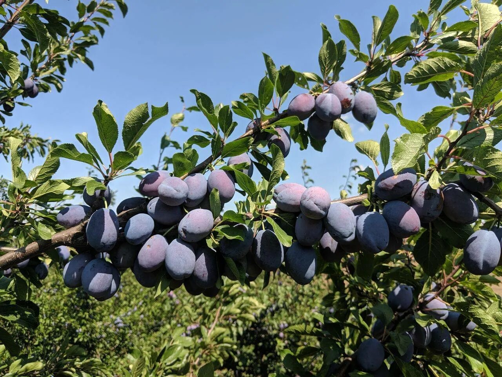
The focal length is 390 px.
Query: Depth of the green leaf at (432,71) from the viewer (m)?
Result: about 0.413 m
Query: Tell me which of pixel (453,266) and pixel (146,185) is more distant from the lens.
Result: pixel (453,266)
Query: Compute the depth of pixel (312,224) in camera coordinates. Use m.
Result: about 0.366 m
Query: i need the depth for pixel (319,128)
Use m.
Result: about 0.499 m
